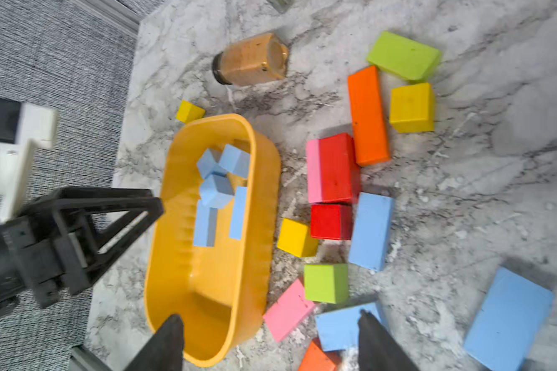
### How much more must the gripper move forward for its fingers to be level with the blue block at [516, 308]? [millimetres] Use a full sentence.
Projected onto the approach axis, the distance from the fingertips to the blue block at [516, 308] comes to 66 mm.

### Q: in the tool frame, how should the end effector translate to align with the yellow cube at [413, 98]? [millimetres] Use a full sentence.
The end effector points straight at the yellow cube at [413, 98] after shifting 118 mm to the right and 34 mm up.

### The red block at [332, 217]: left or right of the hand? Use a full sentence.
In the photo, the red block at [332, 217] is found to the right of the gripper.

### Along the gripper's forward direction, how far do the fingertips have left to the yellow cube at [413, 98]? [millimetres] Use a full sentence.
The axial distance from the jaws to the yellow cube at [413, 98] is 175 mm.

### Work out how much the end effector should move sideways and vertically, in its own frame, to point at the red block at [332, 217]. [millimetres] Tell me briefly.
It's 56 mm to the right and 64 mm down.

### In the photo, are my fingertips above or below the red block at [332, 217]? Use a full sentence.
In the photo, the fingertips are below the red block at [332, 217].

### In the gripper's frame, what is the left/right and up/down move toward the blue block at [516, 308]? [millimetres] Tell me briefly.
It's 160 mm to the right and 68 mm down.

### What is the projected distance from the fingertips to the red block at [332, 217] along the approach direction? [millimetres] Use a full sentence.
The approach-axis offset between the TCP and the red block at [332, 217] is 154 mm.

